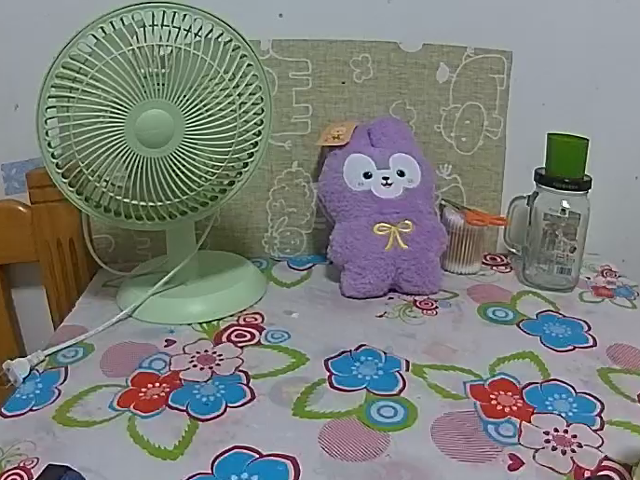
(1) Sweeping the gripper from the image's right edge toward its left edge, which object does it meet first, the green lid or the green fan?
Solution: the green lid
(2) If someone pokes the left side of the green fan from the camera's perspective, does it slide closer or farther with respect to the green lid?
Solution: closer
